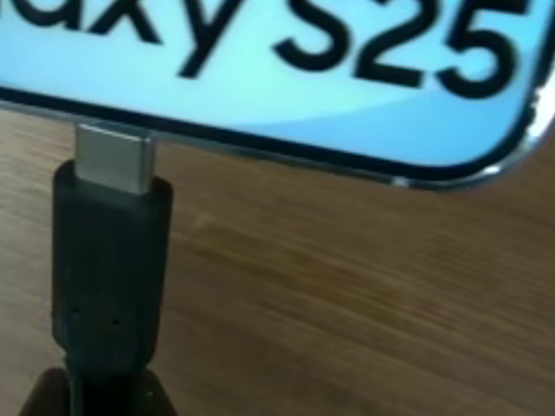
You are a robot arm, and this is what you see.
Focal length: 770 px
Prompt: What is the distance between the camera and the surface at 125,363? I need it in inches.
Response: About 4 in.

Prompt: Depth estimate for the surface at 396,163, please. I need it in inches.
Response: About 3 in.

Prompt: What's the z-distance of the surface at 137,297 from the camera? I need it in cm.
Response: About 9 cm.

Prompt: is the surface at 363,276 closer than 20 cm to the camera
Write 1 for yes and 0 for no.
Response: 0

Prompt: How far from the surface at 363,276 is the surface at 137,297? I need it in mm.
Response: About 249 mm.

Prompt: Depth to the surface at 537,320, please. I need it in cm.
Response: About 33 cm.

